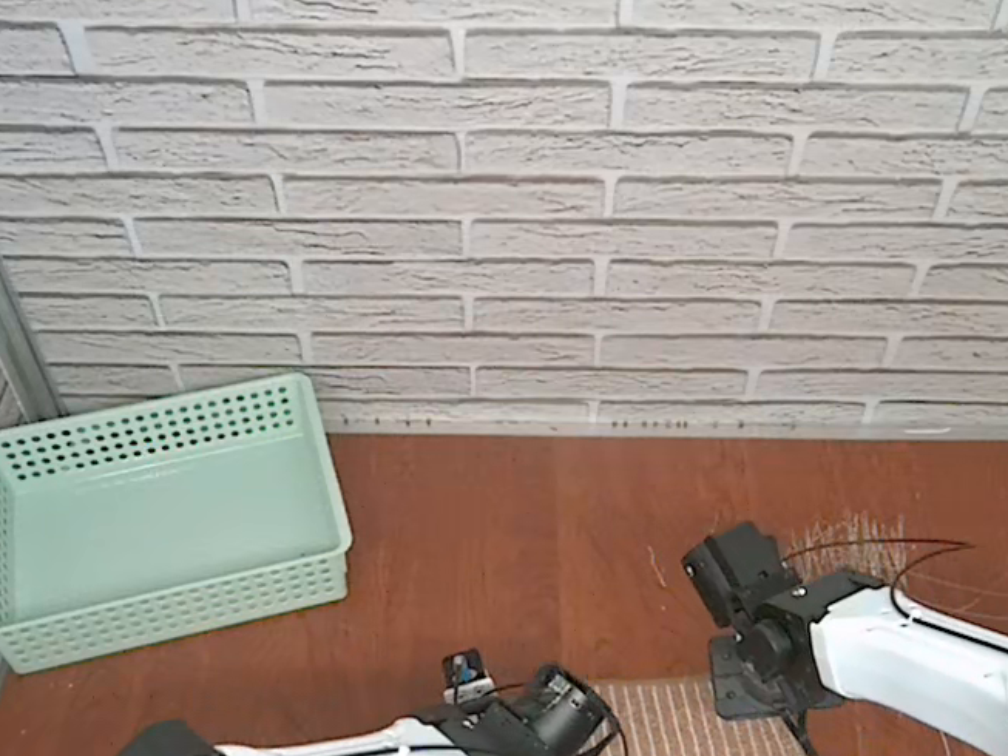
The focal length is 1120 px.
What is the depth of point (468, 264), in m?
1.106
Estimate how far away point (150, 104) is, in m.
0.975
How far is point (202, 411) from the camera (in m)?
1.163
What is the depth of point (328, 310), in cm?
115.4
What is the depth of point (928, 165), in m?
1.022
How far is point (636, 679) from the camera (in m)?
1.037
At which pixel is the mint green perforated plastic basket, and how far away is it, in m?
(201, 511), 1.179 m
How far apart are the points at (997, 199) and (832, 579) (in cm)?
51.7
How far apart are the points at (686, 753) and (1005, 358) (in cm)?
57.7
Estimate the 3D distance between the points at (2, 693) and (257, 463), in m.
0.342
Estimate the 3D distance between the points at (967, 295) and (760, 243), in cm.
22.6
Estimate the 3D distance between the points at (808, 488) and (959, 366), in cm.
21.3
